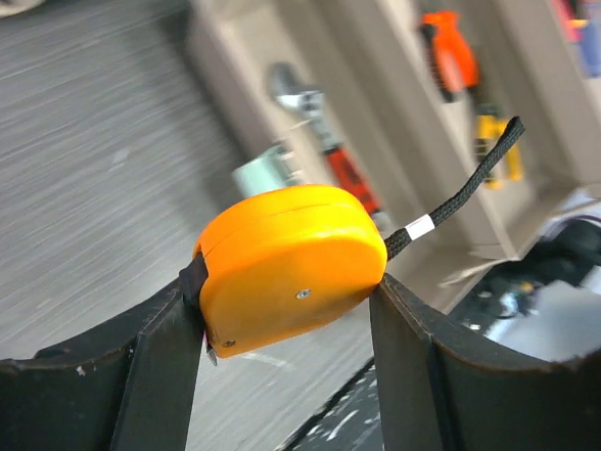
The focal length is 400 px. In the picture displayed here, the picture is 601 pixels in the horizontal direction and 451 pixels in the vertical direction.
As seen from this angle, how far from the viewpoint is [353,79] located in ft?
1.787

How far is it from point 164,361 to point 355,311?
1.478ft

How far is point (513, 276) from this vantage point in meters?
0.635

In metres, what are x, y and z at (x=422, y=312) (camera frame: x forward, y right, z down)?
(0.102, 0.031, 0.022)

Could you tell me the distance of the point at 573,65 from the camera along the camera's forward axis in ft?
1.312

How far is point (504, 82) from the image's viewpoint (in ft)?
1.506

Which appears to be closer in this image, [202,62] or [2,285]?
[2,285]

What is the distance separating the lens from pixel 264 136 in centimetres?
40.6

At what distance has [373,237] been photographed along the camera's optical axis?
11.0 centimetres

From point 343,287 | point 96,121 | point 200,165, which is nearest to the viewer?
point 343,287

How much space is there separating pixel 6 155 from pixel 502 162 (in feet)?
1.759

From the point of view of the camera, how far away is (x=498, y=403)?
5.6 cm

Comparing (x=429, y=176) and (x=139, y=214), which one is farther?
(x=429, y=176)

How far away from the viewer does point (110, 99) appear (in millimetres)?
416

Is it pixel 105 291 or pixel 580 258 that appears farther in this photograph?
pixel 580 258

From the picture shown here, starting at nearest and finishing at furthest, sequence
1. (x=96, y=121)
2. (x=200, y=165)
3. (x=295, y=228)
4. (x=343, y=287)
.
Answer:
1. (x=295, y=228)
2. (x=343, y=287)
3. (x=96, y=121)
4. (x=200, y=165)

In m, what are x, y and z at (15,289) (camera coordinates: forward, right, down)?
(0.363, -0.265, 0.060)

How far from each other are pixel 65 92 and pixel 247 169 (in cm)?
20.5

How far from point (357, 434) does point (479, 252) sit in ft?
0.914

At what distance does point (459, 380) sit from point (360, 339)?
0.481m

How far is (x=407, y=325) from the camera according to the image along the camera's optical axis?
0.316 ft

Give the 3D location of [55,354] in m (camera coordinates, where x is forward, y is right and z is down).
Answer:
(0.070, -0.044, 0.023)

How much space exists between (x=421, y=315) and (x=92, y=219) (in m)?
0.384
